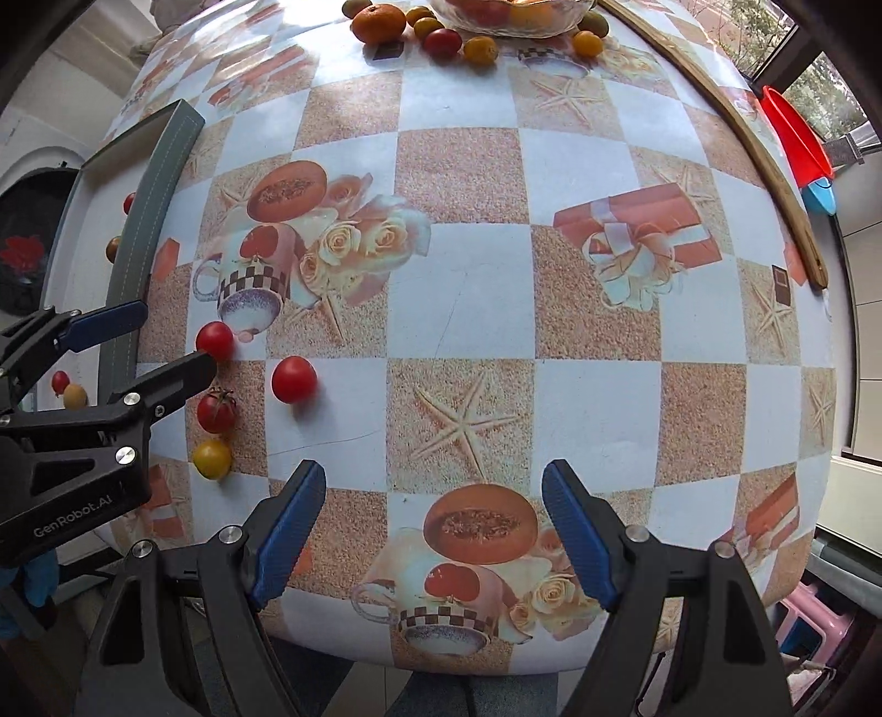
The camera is 15 cm above the table.
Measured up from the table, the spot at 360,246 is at 0 cm.
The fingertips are 2 cm off the table.
